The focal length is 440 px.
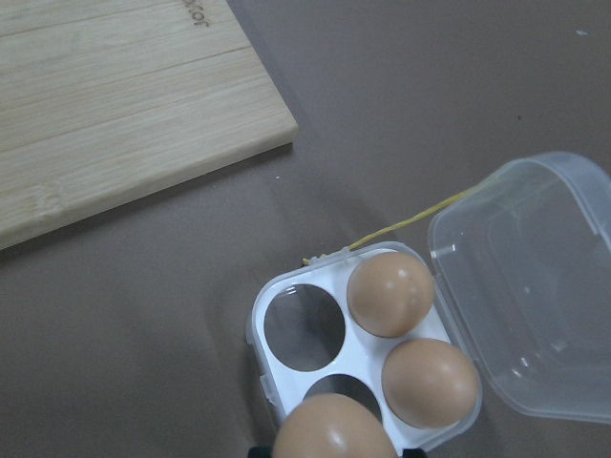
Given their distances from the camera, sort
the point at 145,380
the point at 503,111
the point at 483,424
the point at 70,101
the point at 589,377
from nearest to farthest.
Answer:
the point at 589,377, the point at 145,380, the point at 70,101, the point at 483,424, the point at 503,111

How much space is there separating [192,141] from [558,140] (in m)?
0.290

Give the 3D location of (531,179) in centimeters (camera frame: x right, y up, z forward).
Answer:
(8.9, 2.0, 17.5)

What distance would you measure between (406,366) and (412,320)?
0.022m

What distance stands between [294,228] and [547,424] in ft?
0.644

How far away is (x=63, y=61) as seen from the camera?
0.807 feet

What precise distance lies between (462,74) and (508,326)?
217mm

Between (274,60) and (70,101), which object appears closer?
(70,101)

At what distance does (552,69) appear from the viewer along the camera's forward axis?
389mm

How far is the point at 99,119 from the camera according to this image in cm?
24.0

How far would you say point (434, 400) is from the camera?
200mm

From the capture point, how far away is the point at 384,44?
343 mm

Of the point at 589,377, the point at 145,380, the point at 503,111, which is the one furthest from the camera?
the point at 503,111

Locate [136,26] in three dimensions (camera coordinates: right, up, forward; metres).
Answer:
(-0.102, 0.124, 0.267)

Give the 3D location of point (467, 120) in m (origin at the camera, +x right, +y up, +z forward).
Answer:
(0.123, 0.085, 0.339)

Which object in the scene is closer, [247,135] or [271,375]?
[271,375]

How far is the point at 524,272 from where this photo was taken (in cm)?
21.8

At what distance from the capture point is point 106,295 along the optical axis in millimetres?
227

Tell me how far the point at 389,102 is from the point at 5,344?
0.276m

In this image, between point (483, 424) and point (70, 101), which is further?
point (483, 424)

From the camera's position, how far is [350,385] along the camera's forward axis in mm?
231

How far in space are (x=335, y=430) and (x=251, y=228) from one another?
14.3cm

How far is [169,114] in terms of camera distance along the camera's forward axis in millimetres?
253
